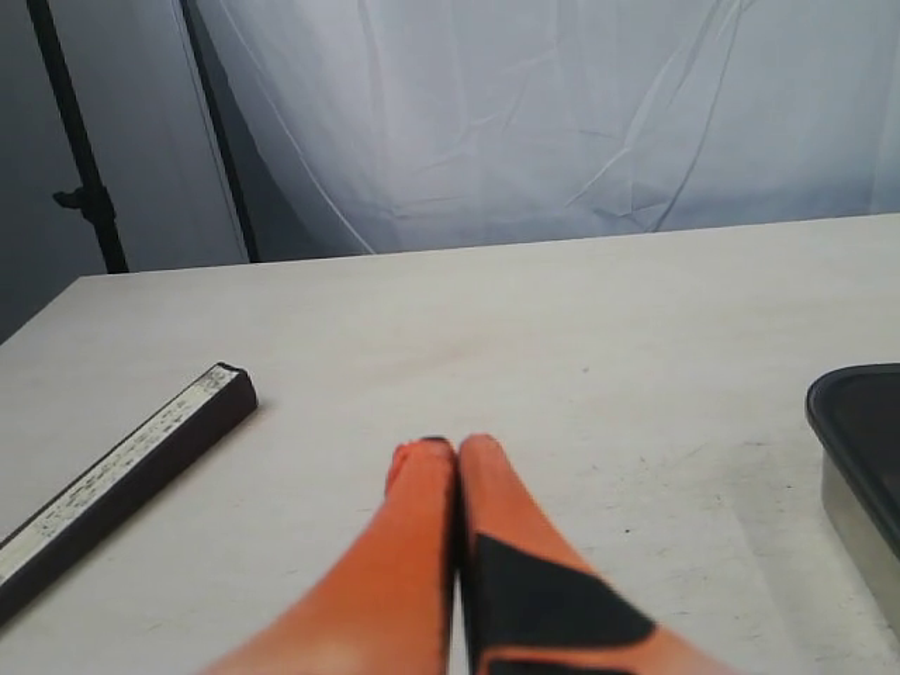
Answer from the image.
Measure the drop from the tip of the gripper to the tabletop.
18.7 cm
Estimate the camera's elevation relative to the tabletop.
27.2 cm
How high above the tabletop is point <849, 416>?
6.1 cm
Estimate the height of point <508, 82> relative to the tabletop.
14.1 cm
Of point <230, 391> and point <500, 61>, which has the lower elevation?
point <230, 391>
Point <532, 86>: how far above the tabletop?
13.5 cm
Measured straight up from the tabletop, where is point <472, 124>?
10.5 cm
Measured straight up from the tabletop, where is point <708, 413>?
0.0 cm
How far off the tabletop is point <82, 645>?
0.0 cm
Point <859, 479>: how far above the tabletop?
6.2 cm
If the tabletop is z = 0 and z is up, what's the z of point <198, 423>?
2.4 cm
